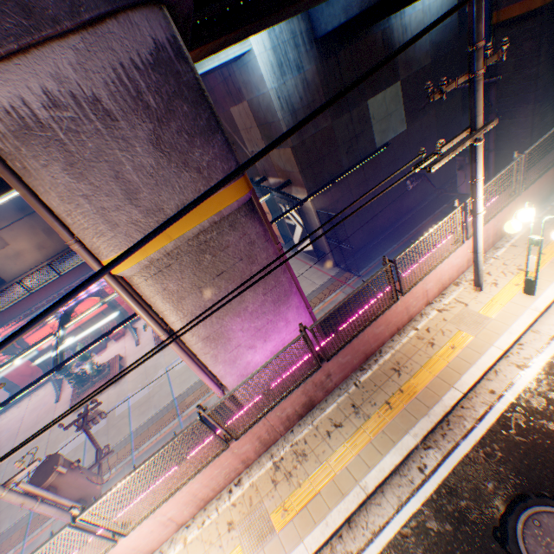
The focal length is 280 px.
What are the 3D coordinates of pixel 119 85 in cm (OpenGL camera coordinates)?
(-241, 294, -424)

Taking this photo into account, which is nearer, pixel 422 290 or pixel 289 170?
pixel 422 290

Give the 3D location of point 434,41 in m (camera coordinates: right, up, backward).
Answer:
(10.47, 15.58, -18.36)

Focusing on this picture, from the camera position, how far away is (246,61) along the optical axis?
14.4 metres

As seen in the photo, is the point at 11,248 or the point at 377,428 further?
the point at 11,248

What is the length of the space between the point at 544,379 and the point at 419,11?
21994mm

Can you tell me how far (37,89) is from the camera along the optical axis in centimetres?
384

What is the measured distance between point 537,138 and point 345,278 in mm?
11527

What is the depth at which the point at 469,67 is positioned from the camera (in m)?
4.62

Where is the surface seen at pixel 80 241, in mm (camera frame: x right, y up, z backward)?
(-3586, 657, -5066)

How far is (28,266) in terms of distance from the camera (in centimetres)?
3809

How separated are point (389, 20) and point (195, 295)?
20.4 metres

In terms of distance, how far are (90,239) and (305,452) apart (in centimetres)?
603

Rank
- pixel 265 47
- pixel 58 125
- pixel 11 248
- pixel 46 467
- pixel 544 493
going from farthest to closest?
pixel 11 248
pixel 265 47
pixel 46 467
pixel 544 493
pixel 58 125

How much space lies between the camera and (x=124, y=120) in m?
4.41

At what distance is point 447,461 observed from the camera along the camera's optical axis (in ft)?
16.8

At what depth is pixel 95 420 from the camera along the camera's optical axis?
9969 mm

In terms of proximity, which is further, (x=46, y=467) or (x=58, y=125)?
(x=46, y=467)

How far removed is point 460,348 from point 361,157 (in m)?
15.7

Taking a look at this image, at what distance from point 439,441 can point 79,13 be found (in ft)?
29.8

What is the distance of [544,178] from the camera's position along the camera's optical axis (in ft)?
27.6

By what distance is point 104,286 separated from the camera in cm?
2464

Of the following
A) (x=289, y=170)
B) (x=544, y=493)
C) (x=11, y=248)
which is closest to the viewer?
(x=544, y=493)
